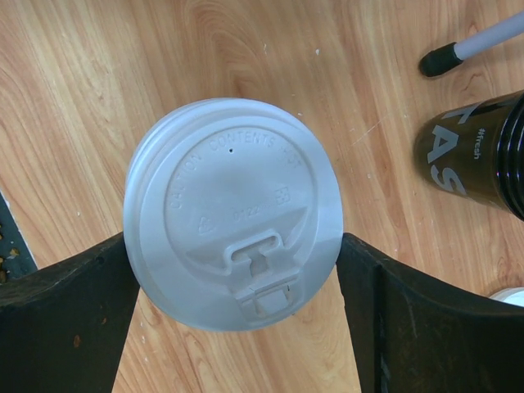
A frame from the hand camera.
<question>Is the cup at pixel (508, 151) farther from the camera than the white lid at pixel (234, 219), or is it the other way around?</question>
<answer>cup</answer>
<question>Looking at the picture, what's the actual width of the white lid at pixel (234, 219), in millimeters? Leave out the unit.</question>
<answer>81</answer>
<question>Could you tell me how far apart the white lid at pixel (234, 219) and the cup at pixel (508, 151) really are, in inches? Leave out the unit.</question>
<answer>6.3</answer>
